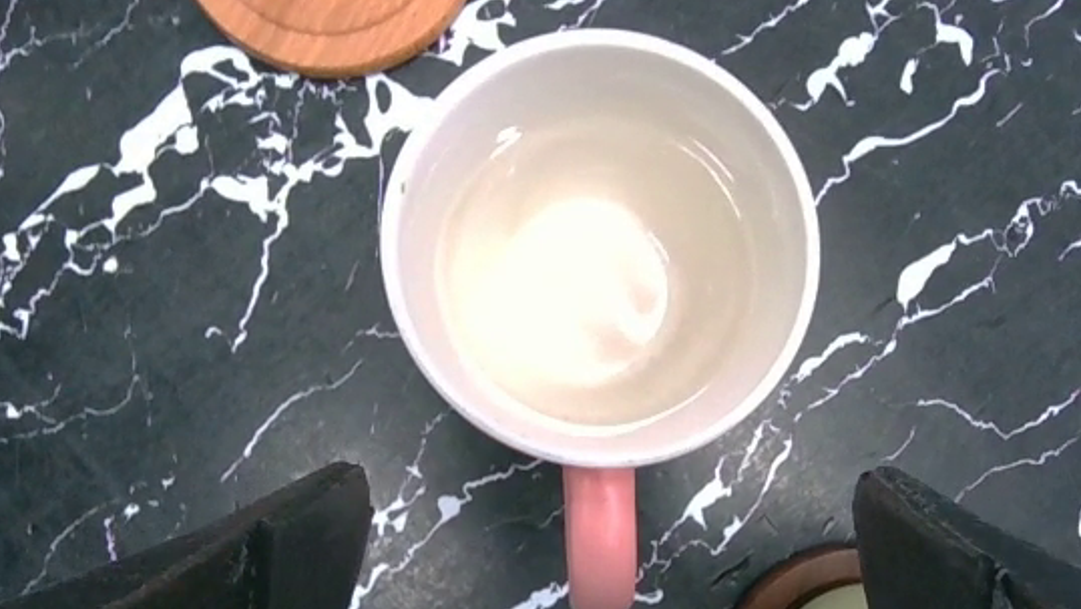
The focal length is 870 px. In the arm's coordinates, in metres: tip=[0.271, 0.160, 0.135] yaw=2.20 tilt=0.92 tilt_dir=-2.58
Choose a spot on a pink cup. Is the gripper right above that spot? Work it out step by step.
Pink cup: pixel (623, 79)
Spot straight below the gripper: (602, 475)
Offset right in the image ≈ 0.004 m
Offset up in the image ≈ 0.076 m
Image right, in the arm's axes = (cos(yaw), sin(yaw)) = (cos(2.20), sin(2.20)) = (-0.589, 0.808)
Image up, in the arm's axes = (-sin(yaw), cos(yaw)) = (-0.808, -0.589)
Move = offset right × image right + offset up × image up = 0.004 × (-0.589, 0.808) + 0.076 × (-0.808, -0.589) = (-0.064, -0.042) m
New position = tip + move = (0.271, 0.160) + (-0.064, -0.042) = (0.207, 0.118) m
Distance to move = √((-0.064)² + (-0.042)²) = 0.077 m
Lined up (within 0.02 m)? 0.077 ≥ 0.02, so no
